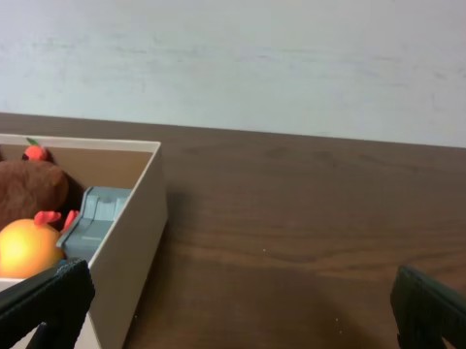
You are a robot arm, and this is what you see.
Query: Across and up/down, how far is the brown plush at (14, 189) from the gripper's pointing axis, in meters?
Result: 0.195 to the left / 0.055 down
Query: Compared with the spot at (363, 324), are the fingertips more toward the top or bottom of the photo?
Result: top
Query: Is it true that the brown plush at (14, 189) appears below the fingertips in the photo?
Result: no
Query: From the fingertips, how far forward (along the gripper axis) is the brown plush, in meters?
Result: 0.168
